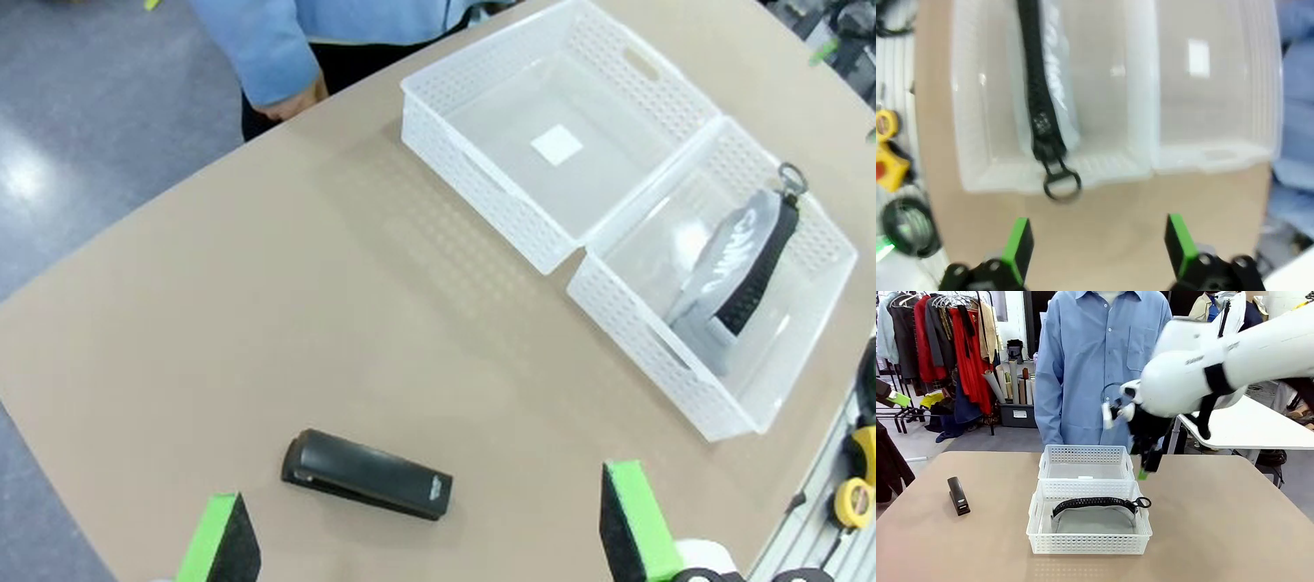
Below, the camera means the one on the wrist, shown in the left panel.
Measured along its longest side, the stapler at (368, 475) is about 0.117 m.
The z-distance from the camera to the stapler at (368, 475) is 0.413 m.
